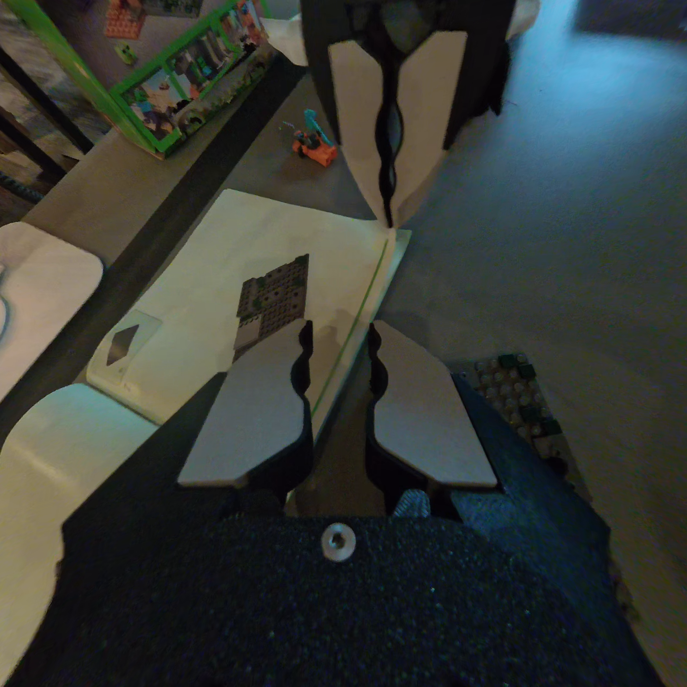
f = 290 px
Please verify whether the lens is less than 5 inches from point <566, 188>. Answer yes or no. no
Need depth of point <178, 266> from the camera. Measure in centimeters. 24.3 centimeters
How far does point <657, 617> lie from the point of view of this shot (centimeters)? 12.8 centimeters
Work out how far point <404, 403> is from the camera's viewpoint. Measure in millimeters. 83 millimeters
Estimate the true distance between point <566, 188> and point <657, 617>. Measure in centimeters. 25.4 centimeters
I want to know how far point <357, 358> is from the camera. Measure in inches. 7.6 inches
